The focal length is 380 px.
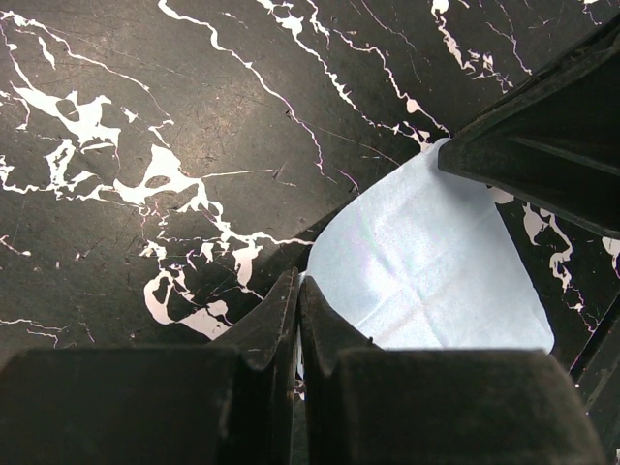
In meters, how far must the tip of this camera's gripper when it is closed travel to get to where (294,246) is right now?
0.029

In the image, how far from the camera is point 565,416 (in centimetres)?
3.0

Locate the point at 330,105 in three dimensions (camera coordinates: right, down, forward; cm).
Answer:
(1.3, -6.1, 17.8)

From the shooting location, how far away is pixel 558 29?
0.700 ft

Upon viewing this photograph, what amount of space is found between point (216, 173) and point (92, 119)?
0.053 metres

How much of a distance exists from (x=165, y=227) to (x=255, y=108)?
0.065 m

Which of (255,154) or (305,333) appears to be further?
(255,154)

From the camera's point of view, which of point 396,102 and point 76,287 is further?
point 396,102

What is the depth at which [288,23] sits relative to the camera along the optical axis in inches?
6.74

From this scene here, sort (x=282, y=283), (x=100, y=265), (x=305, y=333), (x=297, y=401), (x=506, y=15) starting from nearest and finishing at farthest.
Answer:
(x=305, y=333)
(x=282, y=283)
(x=100, y=265)
(x=297, y=401)
(x=506, y=15)

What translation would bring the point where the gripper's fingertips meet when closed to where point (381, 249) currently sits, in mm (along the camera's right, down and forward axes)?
(39, -12, 31)

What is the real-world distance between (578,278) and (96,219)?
25.7 cm

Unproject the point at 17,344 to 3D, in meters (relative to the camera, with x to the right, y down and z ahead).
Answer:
(-0.111, 0.042, 0.145)

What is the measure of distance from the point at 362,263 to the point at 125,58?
0.440 feet

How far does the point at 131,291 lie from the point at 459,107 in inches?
7.15

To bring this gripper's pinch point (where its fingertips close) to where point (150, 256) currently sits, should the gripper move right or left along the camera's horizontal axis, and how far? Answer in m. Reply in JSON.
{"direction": "left", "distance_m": 0.062}

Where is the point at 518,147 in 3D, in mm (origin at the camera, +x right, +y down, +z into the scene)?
(88, -36, 153)

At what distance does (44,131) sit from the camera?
14.6 cm

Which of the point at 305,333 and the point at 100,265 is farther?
the point at 100,265

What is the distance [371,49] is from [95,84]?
12.4 cm

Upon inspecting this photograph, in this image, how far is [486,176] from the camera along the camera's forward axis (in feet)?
0.548

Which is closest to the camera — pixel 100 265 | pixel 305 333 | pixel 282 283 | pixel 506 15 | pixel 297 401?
pixel 305 333

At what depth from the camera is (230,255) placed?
16.7 cm

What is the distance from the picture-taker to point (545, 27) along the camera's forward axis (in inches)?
8.30

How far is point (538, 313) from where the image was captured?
0.211 metres

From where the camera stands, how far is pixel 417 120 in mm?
190

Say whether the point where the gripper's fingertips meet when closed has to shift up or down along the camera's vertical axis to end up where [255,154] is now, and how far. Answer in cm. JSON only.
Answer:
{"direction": "up", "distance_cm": 5.5}
